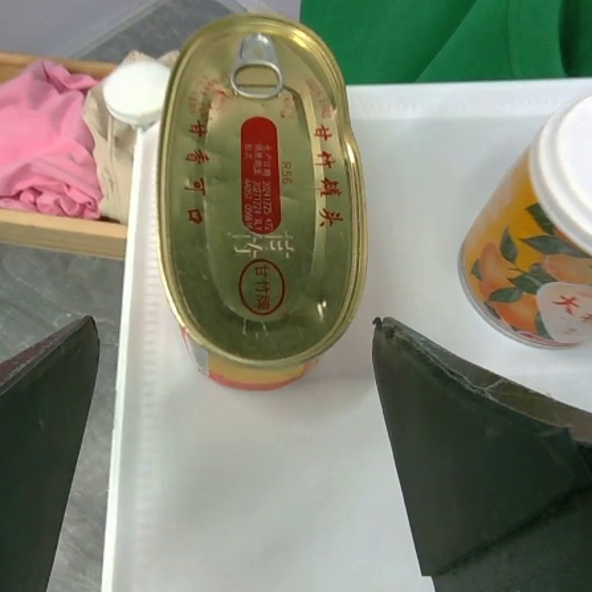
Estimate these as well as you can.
left or right of the jaws: the small white-lidded can seen at (576, 235)
Options: right | left
Answer: right
Side offset from my fingertips to the oval tin seen at (260, 195)?
Answer: Right by 9 millimeters.
How far ahead of the fingertips is the oval tin seen at (260, 195), measured along the gripper's pointing direction?
Options: 52 millimeters | 100 millimeters
Answer: 52 millimeters
